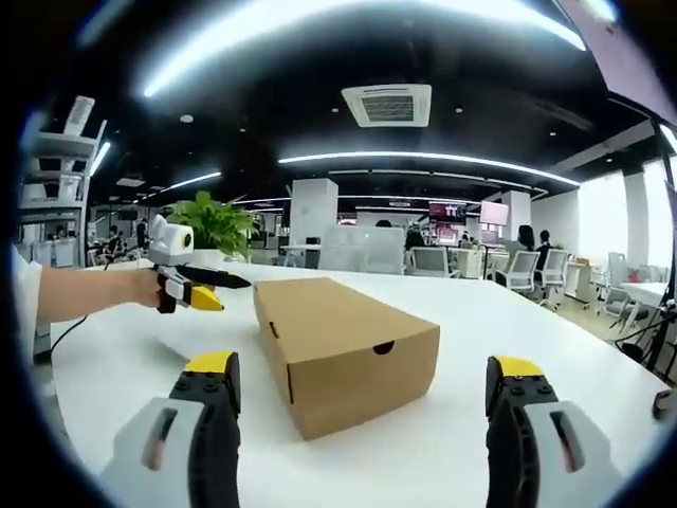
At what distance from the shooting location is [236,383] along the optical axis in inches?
3.35

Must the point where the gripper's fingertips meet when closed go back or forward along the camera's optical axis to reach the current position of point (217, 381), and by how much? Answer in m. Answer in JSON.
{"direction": "back", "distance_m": 0.058}

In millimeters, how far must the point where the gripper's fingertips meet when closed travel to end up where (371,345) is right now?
46

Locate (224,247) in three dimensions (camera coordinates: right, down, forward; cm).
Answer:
(-45.4, -3.7, 67.3)

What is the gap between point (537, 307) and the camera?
0.520m

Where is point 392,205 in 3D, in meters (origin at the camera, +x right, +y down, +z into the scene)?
(0.873, -1.228, 5.102)

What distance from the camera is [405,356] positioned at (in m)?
0.189

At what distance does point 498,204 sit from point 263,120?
3.837 meters

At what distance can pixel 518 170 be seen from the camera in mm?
3648

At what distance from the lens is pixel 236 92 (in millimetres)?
1787

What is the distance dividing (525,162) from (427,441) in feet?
16.169

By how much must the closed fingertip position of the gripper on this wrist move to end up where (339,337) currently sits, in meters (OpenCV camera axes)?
(-0.026, 0.014, 0.059)

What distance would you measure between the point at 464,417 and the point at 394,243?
1.040 metres

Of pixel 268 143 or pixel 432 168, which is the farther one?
pixel 432 168

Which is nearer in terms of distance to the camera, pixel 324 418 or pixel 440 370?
pixel 324 418

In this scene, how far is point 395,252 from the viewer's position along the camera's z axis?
116.1 cm

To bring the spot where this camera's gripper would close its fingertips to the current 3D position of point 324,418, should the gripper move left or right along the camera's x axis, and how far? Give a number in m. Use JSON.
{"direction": "left", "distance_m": 0.039}

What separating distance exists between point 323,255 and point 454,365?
101.3 centimetres

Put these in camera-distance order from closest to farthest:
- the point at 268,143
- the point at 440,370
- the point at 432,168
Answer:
the point at 440,370 → the point at 268,143 → the point at 432,168

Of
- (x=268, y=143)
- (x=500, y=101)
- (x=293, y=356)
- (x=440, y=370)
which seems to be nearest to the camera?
(x=293, y=356)

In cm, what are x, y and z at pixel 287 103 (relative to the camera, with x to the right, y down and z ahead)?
(-86.5, -194.6, 219.7)

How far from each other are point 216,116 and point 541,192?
7.215 m

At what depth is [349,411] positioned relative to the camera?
16.5 cm

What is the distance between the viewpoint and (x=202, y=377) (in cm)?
6.9

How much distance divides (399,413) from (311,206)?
4934 millimetres

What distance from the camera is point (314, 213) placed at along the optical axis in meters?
4.840
